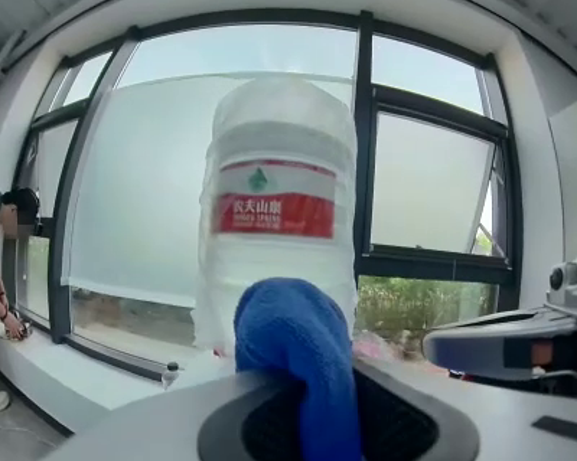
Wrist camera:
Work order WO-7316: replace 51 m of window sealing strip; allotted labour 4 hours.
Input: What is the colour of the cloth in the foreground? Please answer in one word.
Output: Blue
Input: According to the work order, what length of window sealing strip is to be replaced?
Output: 51 m
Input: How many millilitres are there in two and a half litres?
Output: 2,500 millilitres
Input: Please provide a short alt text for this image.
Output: A blue cloth in front of a large water bottle by a window.
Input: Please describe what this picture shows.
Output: A blue cloth is in front of a large, clear water bottle with a red and white label, which stands before dark-framed windows, with a person partly visible at the left edge.
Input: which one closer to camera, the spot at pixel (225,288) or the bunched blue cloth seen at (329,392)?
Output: The bunched blue cloth seen at (329,392) is the nearer one.
